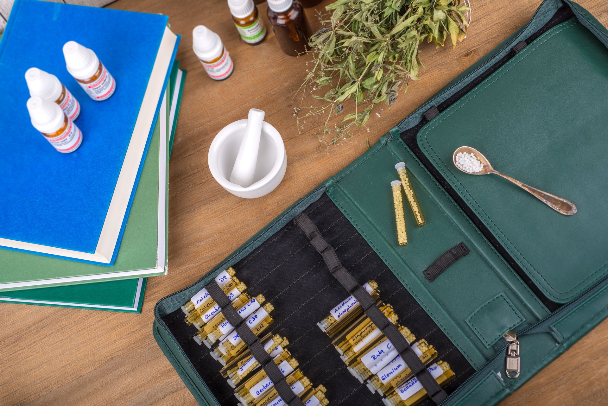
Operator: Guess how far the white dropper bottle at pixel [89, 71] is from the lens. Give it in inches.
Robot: 19.3
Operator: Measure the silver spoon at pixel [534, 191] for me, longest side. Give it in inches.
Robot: 5.1
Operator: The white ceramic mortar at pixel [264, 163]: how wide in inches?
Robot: 3.2
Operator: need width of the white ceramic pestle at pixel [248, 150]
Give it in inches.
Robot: 0.8
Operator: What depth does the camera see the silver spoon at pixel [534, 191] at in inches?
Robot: 18.8
